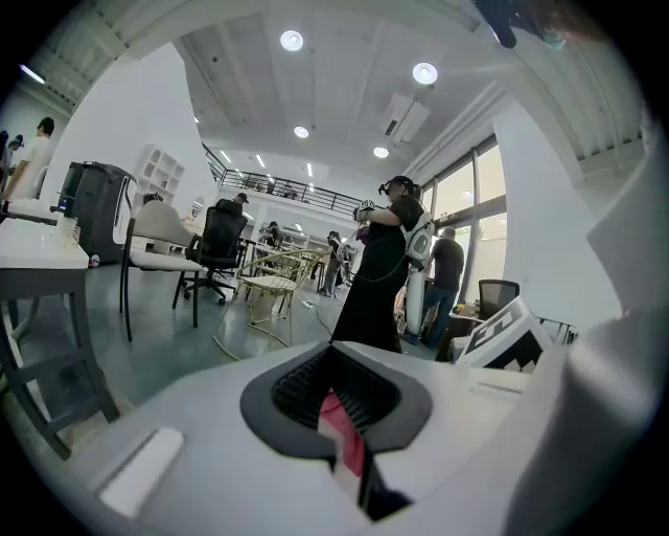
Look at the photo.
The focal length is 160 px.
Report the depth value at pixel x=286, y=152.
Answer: About 18.1 ft
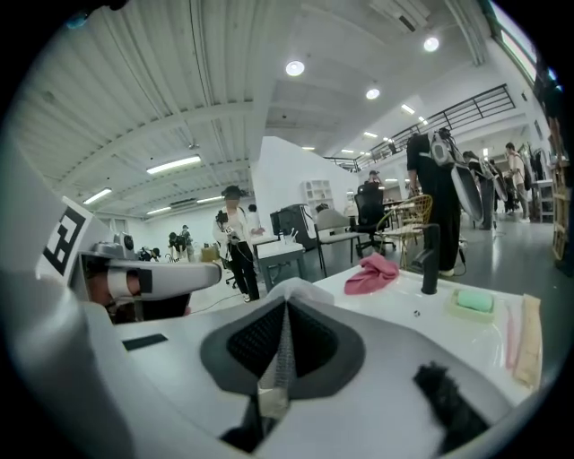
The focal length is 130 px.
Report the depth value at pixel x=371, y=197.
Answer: About 6.6 ft
